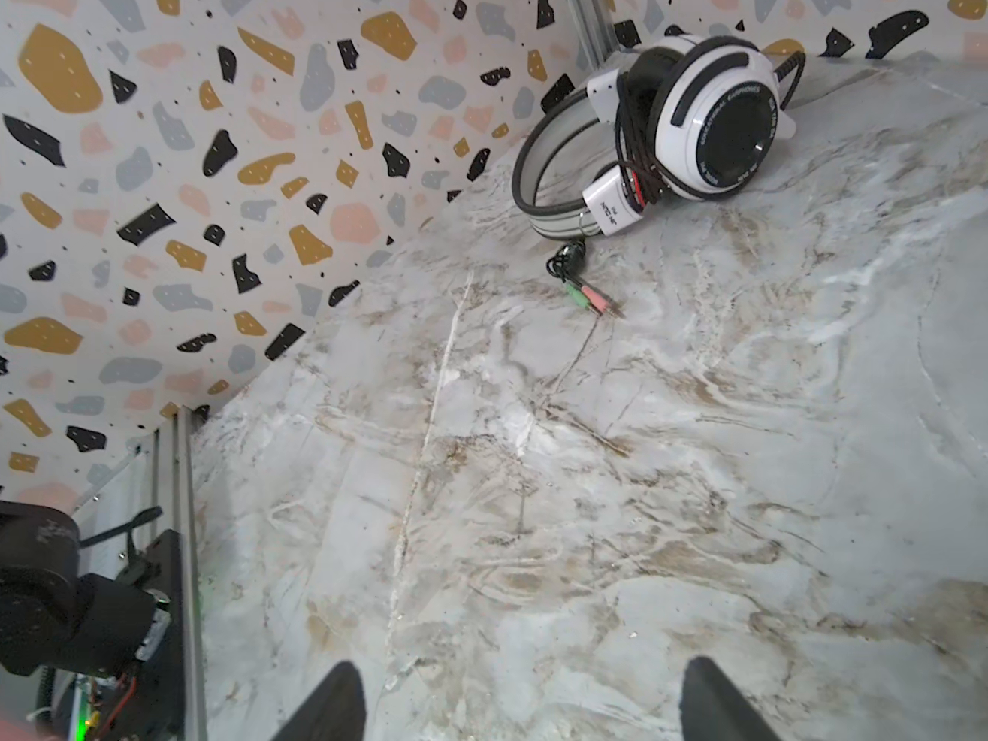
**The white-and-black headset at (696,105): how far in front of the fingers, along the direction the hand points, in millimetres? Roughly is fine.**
About 336 mm, forward only.

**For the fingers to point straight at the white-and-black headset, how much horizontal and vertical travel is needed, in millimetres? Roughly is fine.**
Move 125 mm right and 99 mm up to align with the white-and-black headset.

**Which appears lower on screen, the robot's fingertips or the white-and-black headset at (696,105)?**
The robot's fingertips are lower in the photo.

